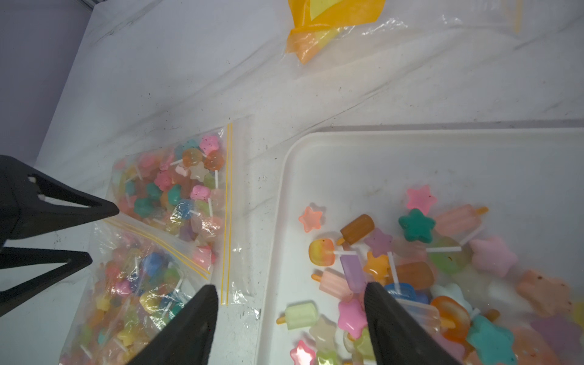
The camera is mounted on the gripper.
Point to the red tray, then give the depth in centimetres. I'd need a view that shows the red tray, and this one doesn't.
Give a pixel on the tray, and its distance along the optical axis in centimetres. 363,164, 19 cm
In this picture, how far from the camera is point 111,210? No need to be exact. Approx. 19 cm.
